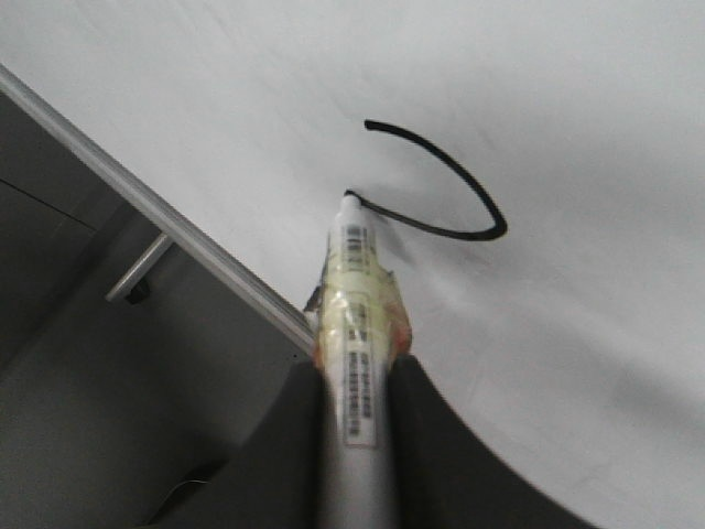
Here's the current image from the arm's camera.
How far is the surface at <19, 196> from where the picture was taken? 0.950 m
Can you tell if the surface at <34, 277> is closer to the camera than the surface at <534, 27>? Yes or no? no
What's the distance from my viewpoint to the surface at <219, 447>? 1.093 m
